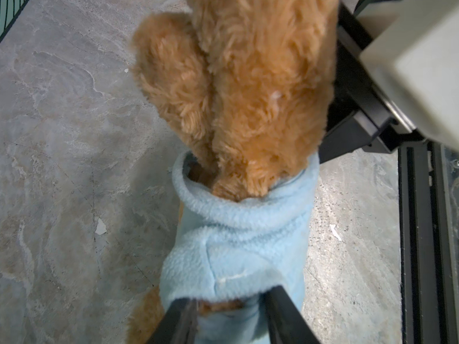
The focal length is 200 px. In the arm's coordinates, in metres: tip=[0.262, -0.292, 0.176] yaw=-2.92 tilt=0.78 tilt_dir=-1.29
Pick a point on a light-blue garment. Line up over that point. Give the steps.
Light-blue garment: at (238, 253)
Going straight down, the gripper lands at: (229, 287)
Gap right in the picture ≈ 0.004 m
Gap up in the picture ≈ 0.015 m
Picture right, in the arm's axes = (cos(yaw), sin(yaw)) = (cos(-2.92), sin(-2.92)) = (-0.976, -0.220)
Picture up, in the arm's axes = (-sin(yaw), cos(yaw)) = (0.220, -0.976)
Move = gap right × picture right + gap up × picture up = 0.004 × (-0.976, -0.220) + 0.015 × (0.220, -0.976) = (-0.001, -0.016) m
Goal = tip + move = (0.262, -0.292) + (-0.001, -0.016) = (0.261, -0.308) m
Length of the move = √((-0.001)² + (-0.016)²) = 0.016 m
Lined up before the move (within 0.02 m)? 0.016 < 0.02, so yes
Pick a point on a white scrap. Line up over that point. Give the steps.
White scrap: at (101, 227)
Going straight down, the gripper lands at: (229, 287)
Gap right in the picture ≈ -0.184 m
Gap up in the picture ≈ 0.038 m
Picture right, in the arm's axes = (cos(yaw), sin(yaw)) = (cos(-2.92), sin(-2.92)) = (-0.976, -0.220)
Picture up, in the arm's axes = (-sin(yaw), cos(yaw)) = (0.220, -0.976)
Move = gap right × picture right + gap up × picture up = -0.184 × (-0.976, -0.220) + 0.038 × (0.220, -0.976) = (0.188, 0.003) m
Goal = tip + move = (0.262, -0.292) + (0.188, 0.003) = (0.450, -0.289) m
Length of the move = √(0.188² + 0.003²) = 0.188 m
Lined up before the move (within 0.02 m)? 0.188 ≥ 0.02, so no
